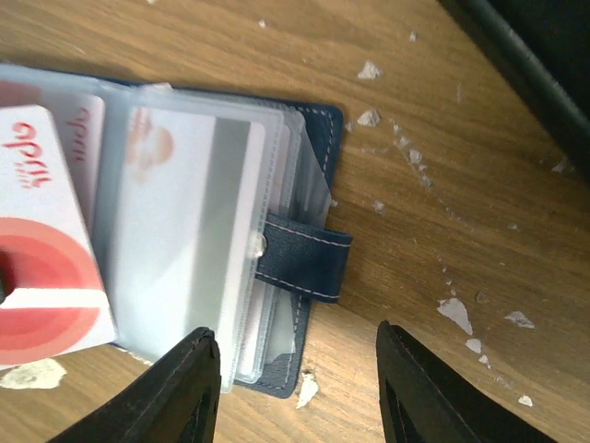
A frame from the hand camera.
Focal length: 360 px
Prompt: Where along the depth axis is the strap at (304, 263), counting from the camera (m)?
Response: 0.115 m

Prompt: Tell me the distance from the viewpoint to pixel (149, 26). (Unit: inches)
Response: 5.2 in

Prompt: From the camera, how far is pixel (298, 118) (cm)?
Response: 11.2 cm

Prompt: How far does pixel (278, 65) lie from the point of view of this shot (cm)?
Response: 12.3 cm

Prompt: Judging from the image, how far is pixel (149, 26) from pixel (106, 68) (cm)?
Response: 2.4 cm

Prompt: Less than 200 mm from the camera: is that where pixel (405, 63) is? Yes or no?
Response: yes

